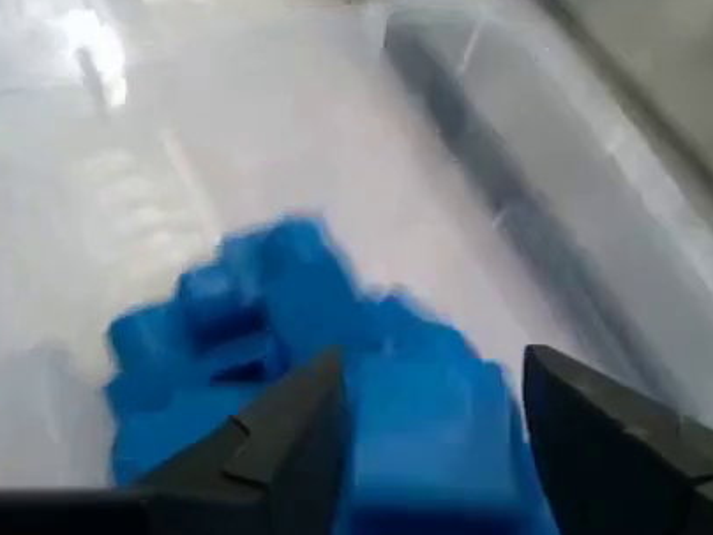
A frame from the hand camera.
depth margin the spot at [526, 285] over the spot at [590, 451]	24.6 cm
the spot at [525, 216] or the spot at [659, 97] nearer camera	The spot at [525, 216]
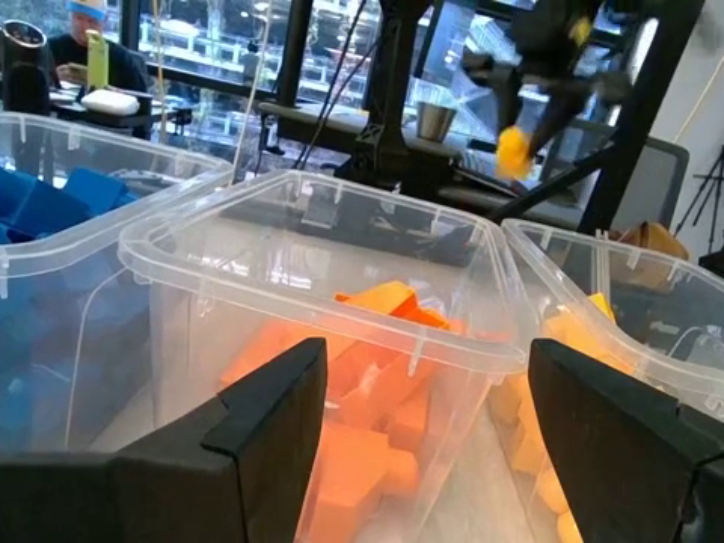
depth margin the spot at [264, 214] over the spot at [219, 225]	8.0 cm
the spot at [715, 103] or the spot at [573, 454] nearer camera	The spot at [573, 454]
